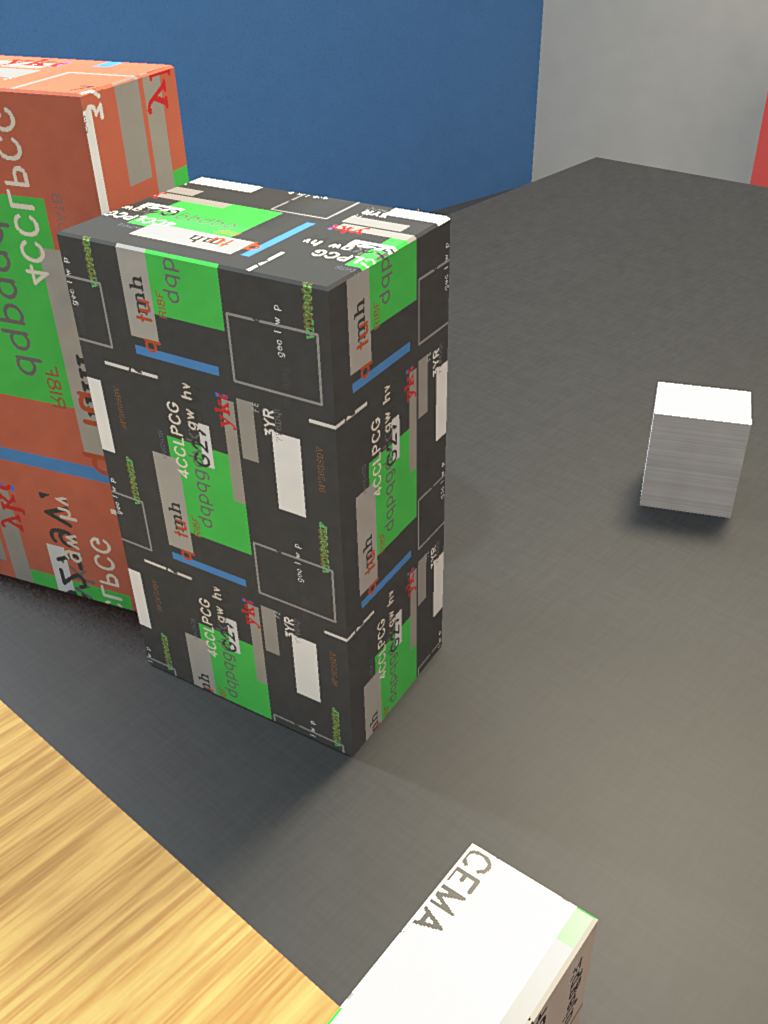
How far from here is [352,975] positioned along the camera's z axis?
266 mm

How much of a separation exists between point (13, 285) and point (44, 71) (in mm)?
70

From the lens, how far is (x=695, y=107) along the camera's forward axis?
10.729 feet

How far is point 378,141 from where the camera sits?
3.370 meters

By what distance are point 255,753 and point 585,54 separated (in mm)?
3741

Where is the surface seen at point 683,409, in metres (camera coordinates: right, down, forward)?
(0.135, -0.046, 0.431)

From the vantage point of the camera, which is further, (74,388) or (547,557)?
(547,557)

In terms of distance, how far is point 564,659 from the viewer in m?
0.370

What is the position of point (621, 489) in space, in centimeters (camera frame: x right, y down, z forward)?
(11.6, -1.1, 46.8)

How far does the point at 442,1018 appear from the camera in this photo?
0.557ft

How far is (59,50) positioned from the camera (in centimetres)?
256.6

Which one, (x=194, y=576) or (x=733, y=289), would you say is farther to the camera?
(x=733, y=289)

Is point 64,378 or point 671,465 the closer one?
point 64,378

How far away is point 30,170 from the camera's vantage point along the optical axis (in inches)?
11.74

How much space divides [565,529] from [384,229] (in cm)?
20.9

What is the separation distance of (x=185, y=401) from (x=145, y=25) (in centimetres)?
281.4

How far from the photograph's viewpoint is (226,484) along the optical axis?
0.960ft
